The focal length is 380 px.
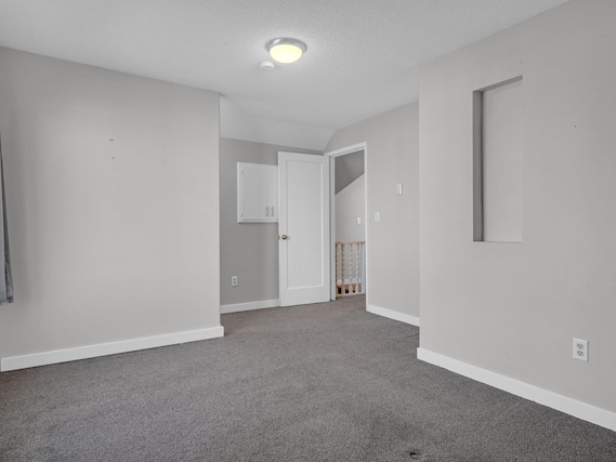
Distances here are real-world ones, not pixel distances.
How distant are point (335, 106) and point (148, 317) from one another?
2.81m

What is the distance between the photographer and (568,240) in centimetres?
215

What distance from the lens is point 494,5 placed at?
220cm

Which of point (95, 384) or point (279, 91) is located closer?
point (95, 384)

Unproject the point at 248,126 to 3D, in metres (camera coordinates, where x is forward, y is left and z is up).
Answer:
(4.52, 0.72, 1.27)

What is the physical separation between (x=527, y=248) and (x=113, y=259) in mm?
3052

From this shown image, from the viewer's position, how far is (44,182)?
281cm

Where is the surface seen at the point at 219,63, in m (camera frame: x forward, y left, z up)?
(2.94, 0.70, 1.32)

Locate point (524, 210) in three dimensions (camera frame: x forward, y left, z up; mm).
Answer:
(2359, -1338, 127)

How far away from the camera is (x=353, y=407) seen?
218 cm

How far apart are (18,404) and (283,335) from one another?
204 centimetres

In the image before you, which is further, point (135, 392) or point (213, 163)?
point (213, 163)

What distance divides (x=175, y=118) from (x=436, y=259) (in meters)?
2.54

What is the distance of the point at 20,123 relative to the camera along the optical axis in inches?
107

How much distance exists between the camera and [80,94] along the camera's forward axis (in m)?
2.95

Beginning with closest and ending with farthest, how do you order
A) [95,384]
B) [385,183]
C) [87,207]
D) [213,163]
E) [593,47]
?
[593,47] < [95,384] < [87,207] < [213,163] < [385,183]

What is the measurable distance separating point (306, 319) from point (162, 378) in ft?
6.28

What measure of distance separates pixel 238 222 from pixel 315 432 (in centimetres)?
311

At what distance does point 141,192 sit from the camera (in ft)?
10.5

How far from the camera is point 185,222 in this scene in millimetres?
3408

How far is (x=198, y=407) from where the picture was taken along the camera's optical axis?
216 centimetres

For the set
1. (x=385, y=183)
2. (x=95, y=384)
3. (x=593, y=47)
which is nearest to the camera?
(x=593, y=47)

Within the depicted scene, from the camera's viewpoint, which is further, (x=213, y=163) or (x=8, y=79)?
(x=213, y=163)
